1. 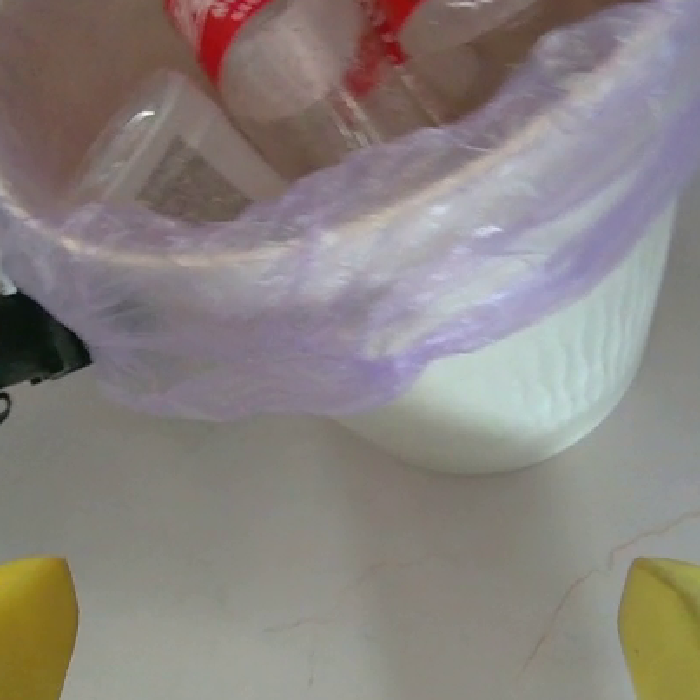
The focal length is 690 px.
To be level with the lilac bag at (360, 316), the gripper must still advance 7 cm.
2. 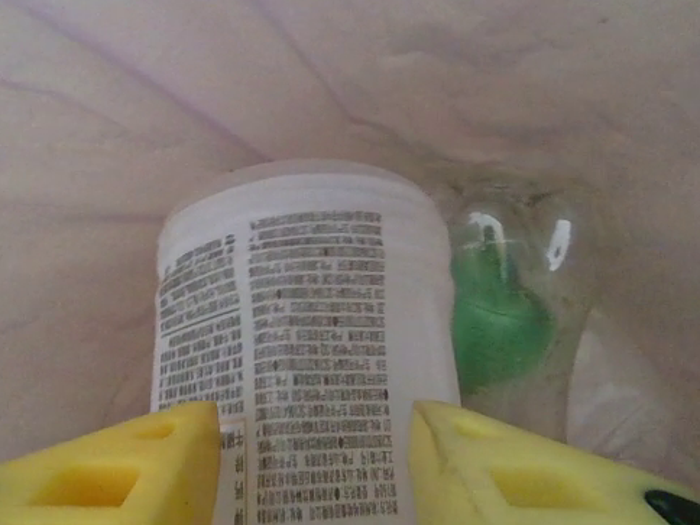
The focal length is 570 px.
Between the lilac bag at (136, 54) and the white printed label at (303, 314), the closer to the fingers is the white printed label.
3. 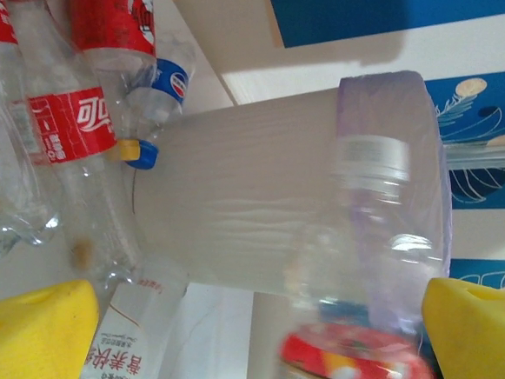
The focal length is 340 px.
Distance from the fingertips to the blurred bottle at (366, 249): 20 cm.
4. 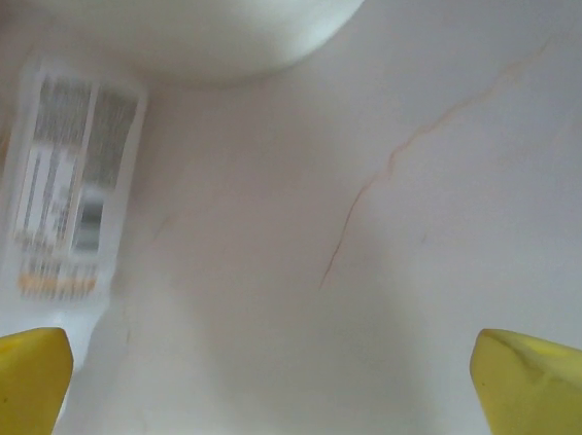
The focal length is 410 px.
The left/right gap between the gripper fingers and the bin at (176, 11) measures 4 cm to the left.
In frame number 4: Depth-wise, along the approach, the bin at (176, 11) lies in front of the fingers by 12 cm.
